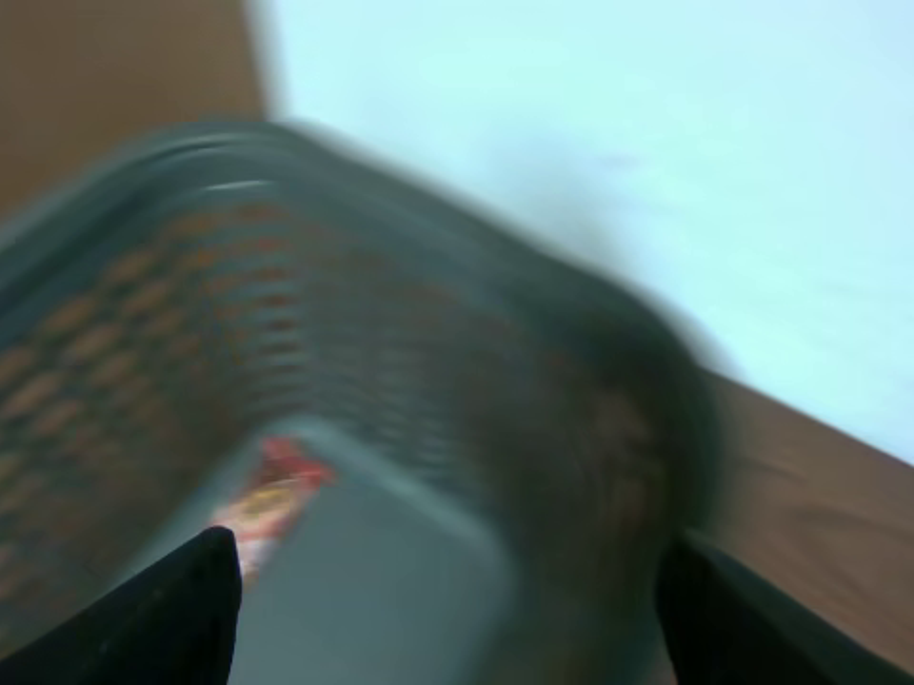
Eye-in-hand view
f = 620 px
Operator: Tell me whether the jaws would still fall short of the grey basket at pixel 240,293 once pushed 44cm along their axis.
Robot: nope
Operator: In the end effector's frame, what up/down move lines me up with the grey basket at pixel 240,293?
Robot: The gripper should go 6.9cm down.
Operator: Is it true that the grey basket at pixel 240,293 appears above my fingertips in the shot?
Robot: Yep.
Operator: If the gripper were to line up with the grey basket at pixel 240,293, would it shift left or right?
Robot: The grey basket at pixel 240,293? left.
